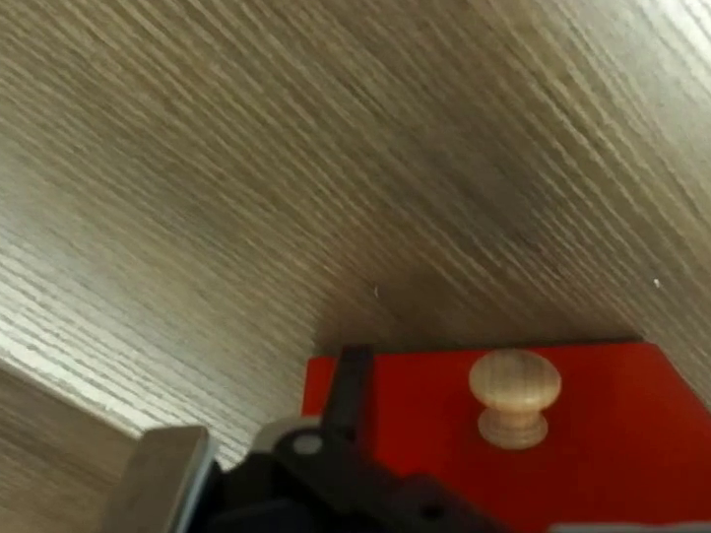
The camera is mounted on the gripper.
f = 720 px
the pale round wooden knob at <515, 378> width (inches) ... 0.8
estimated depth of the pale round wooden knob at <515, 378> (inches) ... 7.5
